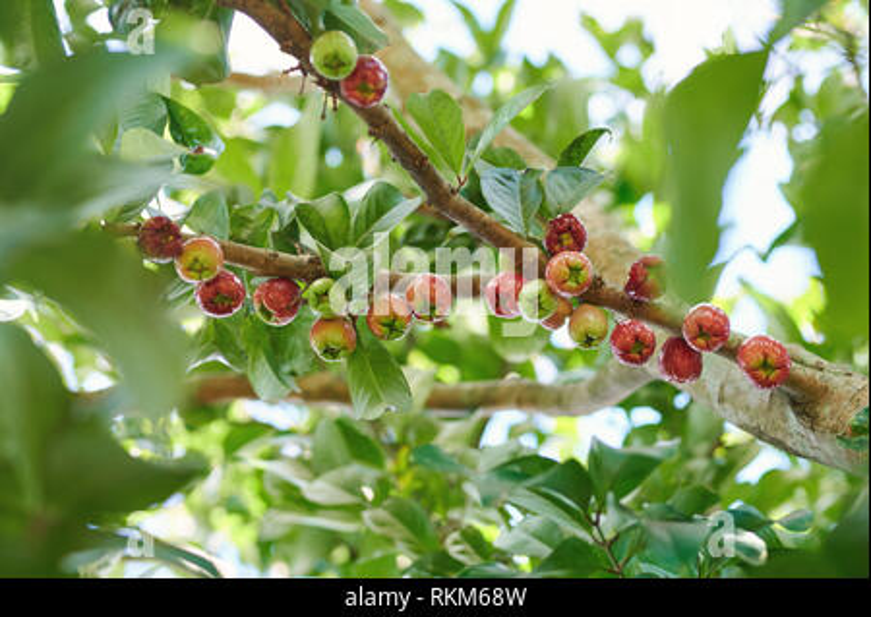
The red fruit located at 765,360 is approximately 46 mm in width.
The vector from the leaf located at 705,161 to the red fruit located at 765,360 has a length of 441 mm.
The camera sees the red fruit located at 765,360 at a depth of 1032 mm.
